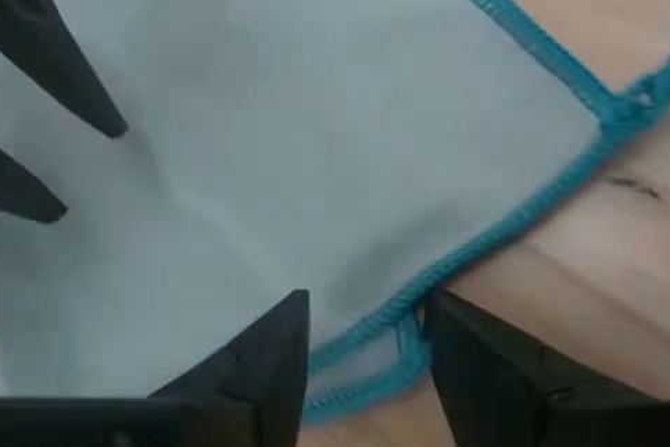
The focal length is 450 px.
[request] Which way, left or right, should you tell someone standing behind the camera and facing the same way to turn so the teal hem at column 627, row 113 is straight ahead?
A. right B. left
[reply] A
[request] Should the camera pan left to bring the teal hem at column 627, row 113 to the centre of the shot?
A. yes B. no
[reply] B
